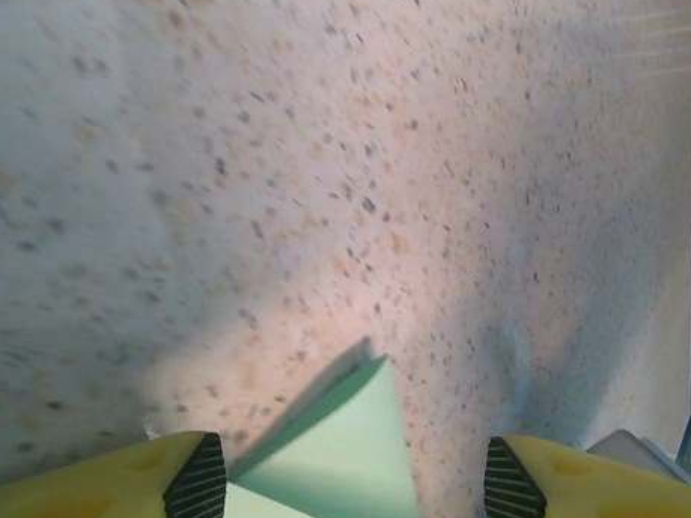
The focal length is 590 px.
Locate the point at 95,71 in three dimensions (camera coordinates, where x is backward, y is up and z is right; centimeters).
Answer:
(-8.4, 2.7, -3.6)

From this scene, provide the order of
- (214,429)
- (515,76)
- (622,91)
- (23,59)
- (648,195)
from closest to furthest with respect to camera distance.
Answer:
(23,59)
(214,429)
(515,76)
(622,91)
(648,195)

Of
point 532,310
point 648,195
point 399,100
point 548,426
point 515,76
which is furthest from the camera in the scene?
point 648,195

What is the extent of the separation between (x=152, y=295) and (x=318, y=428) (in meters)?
0.053

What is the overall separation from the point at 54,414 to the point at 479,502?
158 millimetres

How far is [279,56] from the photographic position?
0.368ft

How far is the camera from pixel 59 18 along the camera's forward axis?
7.9 centimetres

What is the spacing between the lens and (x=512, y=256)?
8.16 inches

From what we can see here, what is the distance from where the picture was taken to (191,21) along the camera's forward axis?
3.78 inches

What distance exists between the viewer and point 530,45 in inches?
8.18

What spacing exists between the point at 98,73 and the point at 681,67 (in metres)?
0.473

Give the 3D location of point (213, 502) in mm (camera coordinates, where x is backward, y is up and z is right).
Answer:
(-93, -38, -21)

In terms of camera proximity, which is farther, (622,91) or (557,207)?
(622,91)

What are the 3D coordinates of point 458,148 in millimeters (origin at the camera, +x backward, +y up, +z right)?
(-171, 32, 33)

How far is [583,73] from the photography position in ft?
0.843

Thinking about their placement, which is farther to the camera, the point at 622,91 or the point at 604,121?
the point at 622,91

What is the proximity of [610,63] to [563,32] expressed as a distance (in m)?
0.073

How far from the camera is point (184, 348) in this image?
0.328 feet

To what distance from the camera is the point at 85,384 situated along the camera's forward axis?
8.6 centimetres

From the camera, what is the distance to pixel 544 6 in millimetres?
215

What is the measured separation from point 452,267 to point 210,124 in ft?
0.308

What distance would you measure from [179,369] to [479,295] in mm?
114
